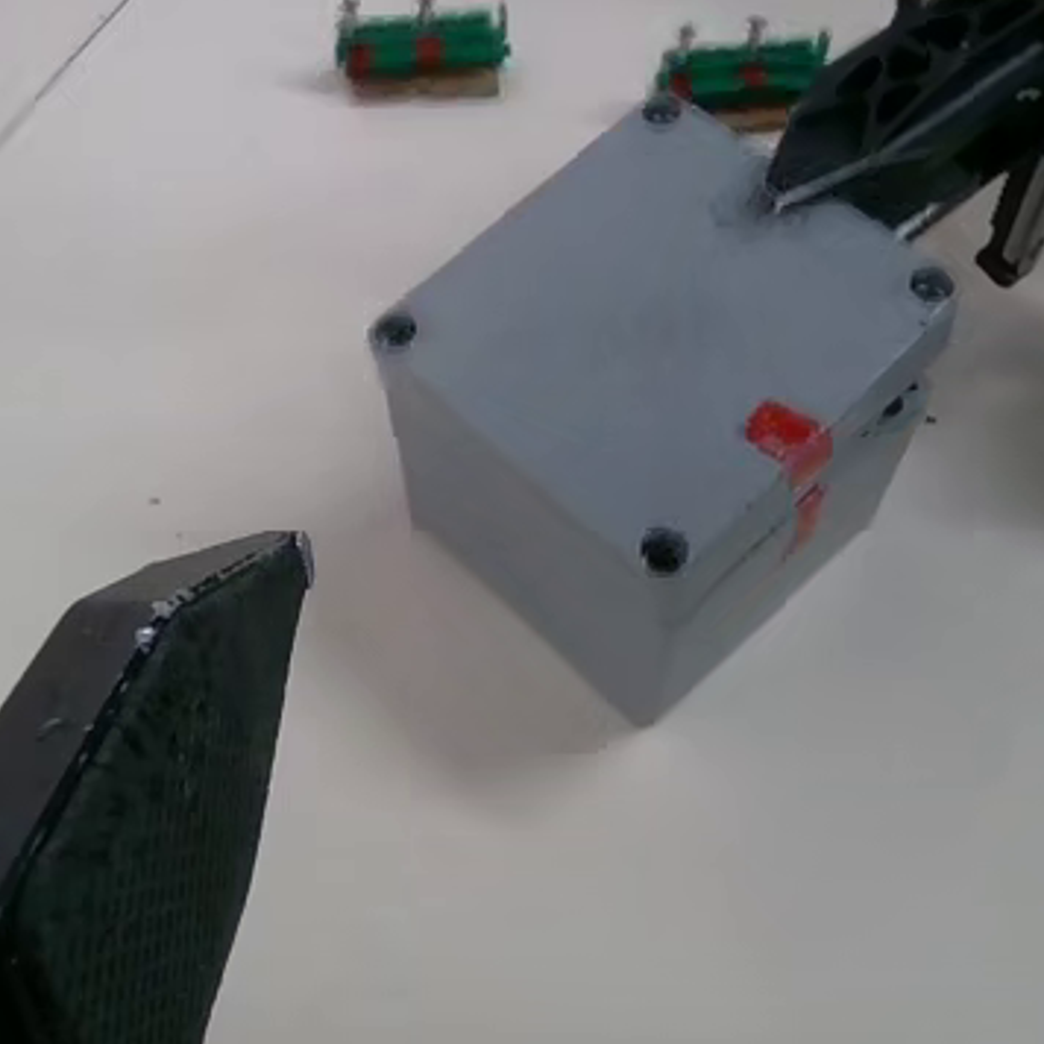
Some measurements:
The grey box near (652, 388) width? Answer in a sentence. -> From the image, the width of the grey box near (652, 388) is estimated at 3.9 inches.
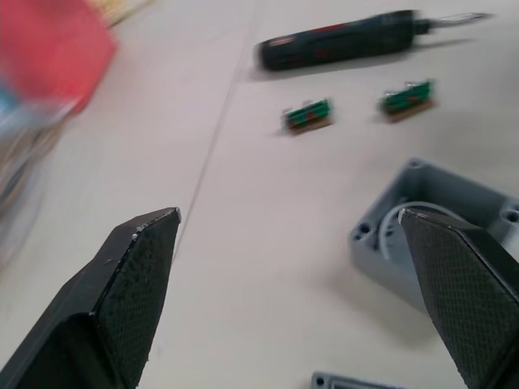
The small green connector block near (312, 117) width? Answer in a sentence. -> From the image, the width of the small green connector block near (312, 117) is estimated at 0.9 inches.
